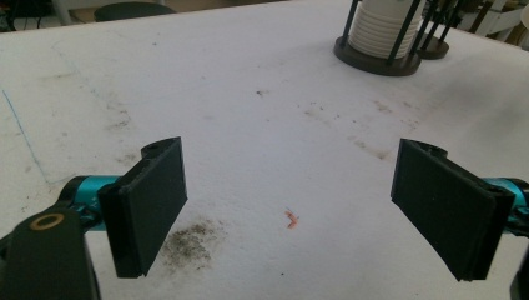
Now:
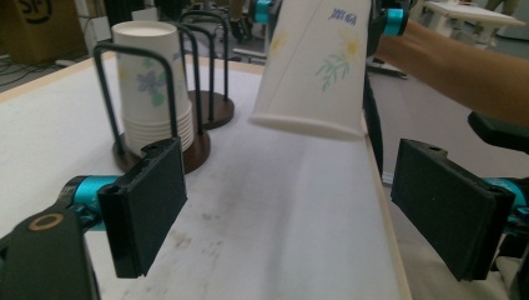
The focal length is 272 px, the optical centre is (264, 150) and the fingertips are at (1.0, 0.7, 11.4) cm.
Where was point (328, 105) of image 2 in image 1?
out of view
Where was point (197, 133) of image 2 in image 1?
[409, 52]
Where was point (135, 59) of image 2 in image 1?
out of view
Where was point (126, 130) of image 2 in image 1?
[356, 21]
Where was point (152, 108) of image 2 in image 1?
[395, 2]
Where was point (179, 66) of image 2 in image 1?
out of view
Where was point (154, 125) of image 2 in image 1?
[386, 20]
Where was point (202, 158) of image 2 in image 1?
[407, 71]
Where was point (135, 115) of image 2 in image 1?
[372, 5]
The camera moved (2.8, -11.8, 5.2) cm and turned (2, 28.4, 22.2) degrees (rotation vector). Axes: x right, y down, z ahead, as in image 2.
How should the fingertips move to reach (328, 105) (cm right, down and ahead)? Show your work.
Same point in image 1: out of view, so can't triangulate
Depth: about 13.7 cm
Right of the camera = (x - centre x) * depth / focal length = (328 - 264) * 13.7 / 272 = 3.2 cm
Down from the camera = (y - centre y) * depth / focal length = (105 - 150) * 13.7 / 272 = -2.3 cm
From the fingertips = (right, down, depth) - fingertips = (3.2, -2.3, 13.7) - (1.0, 0.7, 11.4) = (2.2, -3.0, 2.3) cm
Is that point where the fingertips would close? no
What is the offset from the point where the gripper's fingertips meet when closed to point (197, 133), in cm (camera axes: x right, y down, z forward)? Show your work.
Same point in image 1: (409, 52)
Lens distortion: small
With the camera's turn undone = (409, 52) rotated by (-2, -28.4, -22.2) degrees = (225, 53)
Shift in y = 53 - 133 = -80 px
Pixels from centre = 53 - 150 = -97 px
Depth = (focal length * move down - pixels from centre * move ahead) / shift = (272 * (-11.8) - (-97) * 5.2) / (-80) = (-3209.6 - (-504.4)) / (-80) = -2705.2 / (-80) = 33.8 cm
Right of the camera = (x - centre x) * depth / focal length = (197 - 264) * 33.8 / 272 = -8.3 cm
Down from the camera = (y - centre y) * depth / focal length = (133 - 150) * 33.8 / 272 = -2.1 cm
From the fingertips = (right, down, depth) - fingertips = (-8.3, -2.1, 33.8) - (1.0, 0.7, 11.4) = (-9.3, -2.8, 22.4) cm
Is that point where the fingertips would close? no
